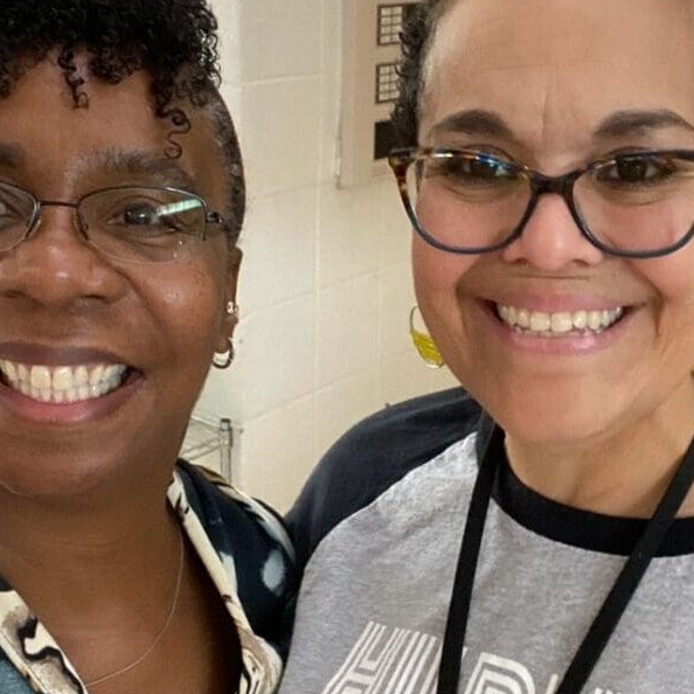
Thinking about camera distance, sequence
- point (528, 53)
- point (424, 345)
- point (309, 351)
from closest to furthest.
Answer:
point (528, 53) → point (424, 345) → point (309, 351)

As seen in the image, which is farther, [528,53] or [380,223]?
[380,223]

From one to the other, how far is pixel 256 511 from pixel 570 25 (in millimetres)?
656

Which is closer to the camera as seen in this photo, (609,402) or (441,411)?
(609,402)

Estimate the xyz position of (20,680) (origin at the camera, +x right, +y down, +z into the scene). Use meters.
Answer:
(-0.27, 0.27, 1.01)

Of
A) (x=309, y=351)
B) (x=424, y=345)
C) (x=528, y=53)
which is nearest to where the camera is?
(x=528, y=53)

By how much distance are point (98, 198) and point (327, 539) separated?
0.46 metres

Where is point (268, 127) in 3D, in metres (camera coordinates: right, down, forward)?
(-0.15, -0.42, 2.43)

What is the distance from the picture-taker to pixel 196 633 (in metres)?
1.26

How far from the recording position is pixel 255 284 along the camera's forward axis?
8.15 ft

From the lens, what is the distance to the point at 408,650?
3.72 feet

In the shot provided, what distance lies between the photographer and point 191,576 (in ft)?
4.26

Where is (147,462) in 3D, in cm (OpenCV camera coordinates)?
(-18, 11, 113)

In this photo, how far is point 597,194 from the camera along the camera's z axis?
39.2 inches

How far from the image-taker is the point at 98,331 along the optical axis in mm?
1053

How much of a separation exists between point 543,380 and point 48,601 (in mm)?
505

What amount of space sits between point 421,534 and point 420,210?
34 cm

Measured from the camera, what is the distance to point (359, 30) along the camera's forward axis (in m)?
2.52

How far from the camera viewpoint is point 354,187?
2675mm

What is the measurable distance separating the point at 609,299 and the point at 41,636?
558mm

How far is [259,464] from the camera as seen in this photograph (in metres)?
2.60

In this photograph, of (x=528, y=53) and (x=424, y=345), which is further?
(x=424, y=345)

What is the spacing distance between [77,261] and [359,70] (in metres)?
1.62
